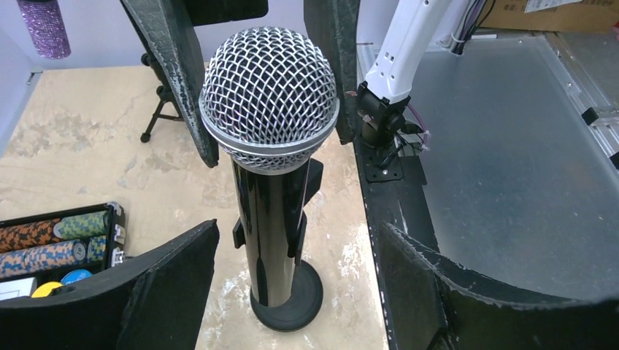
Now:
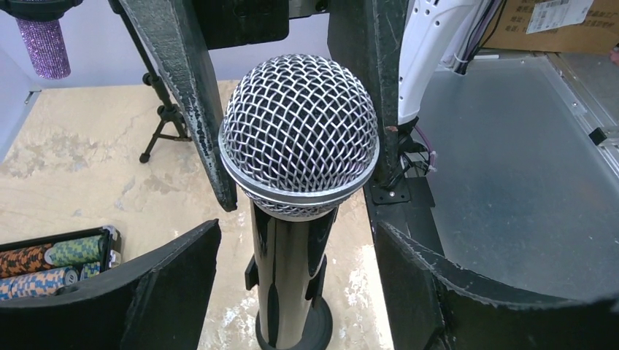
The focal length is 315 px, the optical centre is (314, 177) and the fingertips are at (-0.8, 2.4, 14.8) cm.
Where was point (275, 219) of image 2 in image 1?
[252, 175]
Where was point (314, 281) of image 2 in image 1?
[295, 238]
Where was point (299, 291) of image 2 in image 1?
[282, 248]
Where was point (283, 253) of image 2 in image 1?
[264, 209]
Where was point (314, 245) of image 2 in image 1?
[289, 199]
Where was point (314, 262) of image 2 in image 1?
[294, 219]
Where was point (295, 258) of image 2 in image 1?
[274, 214]
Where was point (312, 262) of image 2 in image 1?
[290, 217]
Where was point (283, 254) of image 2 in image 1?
[264, 211]
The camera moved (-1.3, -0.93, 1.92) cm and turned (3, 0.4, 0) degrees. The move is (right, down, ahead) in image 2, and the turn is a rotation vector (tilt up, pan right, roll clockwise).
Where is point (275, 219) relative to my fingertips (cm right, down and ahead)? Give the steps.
In image 1: (252, 175)
Lens distortion: small
With the camera's turn undone = (252, 175) rotated by (-3, -0.4, 0) degrees = (250, 192)
Disparity in y = 192 − 219 = -27 px
Pixels from centre = 192 − 177 = 15 px
Depth = (focal length × move down − pixels from centre × move ahead) / disparity = (315 × (-0.93) − 15 × 1.92) / (-27) = (-292.95 − 28.8) / (-27) = -321.75 / (-27) = 11.9 cm
Right of the camera = (x − centre x) × depth / focal length = (275 − 314) × 11.9 / 315 = -1.5 cm
Down from the camera = (y − centre y) × depth / focal length = (219 − 177) × 11.9 / 315 = 1.6 cm
Offset = (right, down, depth) − fingertips = (-1.5, 1.6, 11.9) − (-0.8, 2.4, 14.8) = (-0.7, -0.8, -2.9) cm
Would closing now pinch that exact spot? no
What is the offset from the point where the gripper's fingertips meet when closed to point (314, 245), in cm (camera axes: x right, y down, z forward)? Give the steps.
In image 1: (289, 199)
Lens distortion: small
With the camera's turn undone = (289, 199) rotated by (-3, -0.4, 0) degrees = (287, 216)
Disparity in y = 216 − 245 = -29 px
Pixels from centre = 216 − 177 = 39 px
Depth = (focal length × move down − pixels from centre × move ahead) / disparity = (315 × (-0.93) − 39 × 1.92) / (-29) = (-292.95 − 74.88) / (-29) = -367.83 / (-29) = 12.7 cm
Right of the camera = (x − centre x) × depth / focal length = (314 − 314) × 12.7 / 315 = 0.0 cm
Down from the camera = (y − centre y) × depth / focal length = (245 − 177) × 12.7 / 315 = 2.7 cm
Offset = (right, down, depth) − fingertips = (0.0, 2.7, 12.7) − (-0.8, 2.4, 14.8) = (0.8, 0.3, -2.1) cm
Would closing now pinch that exact spot? maybe
